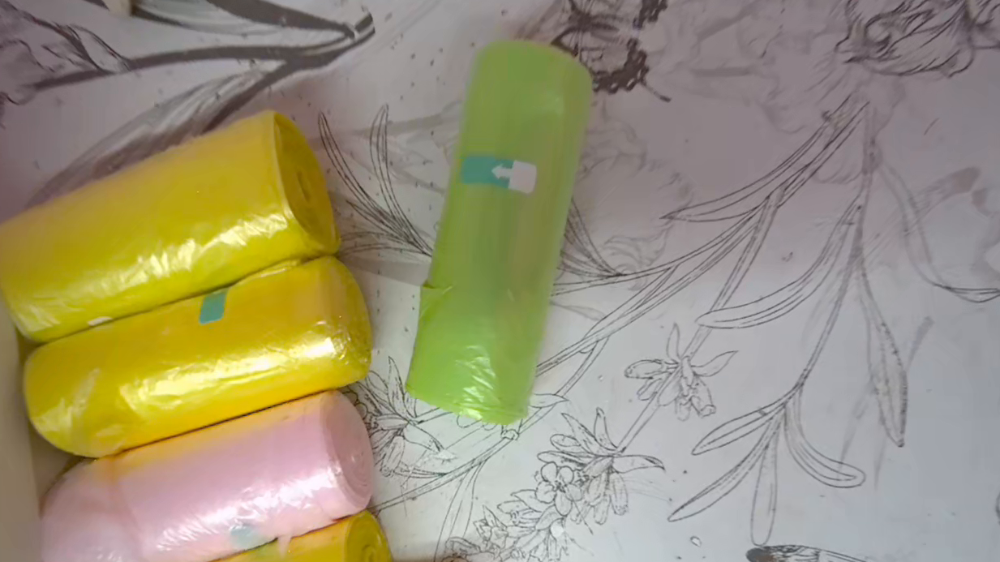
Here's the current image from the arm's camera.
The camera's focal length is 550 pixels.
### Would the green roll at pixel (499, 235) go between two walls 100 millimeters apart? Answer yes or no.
Yes

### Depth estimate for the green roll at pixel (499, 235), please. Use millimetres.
202 millimeters

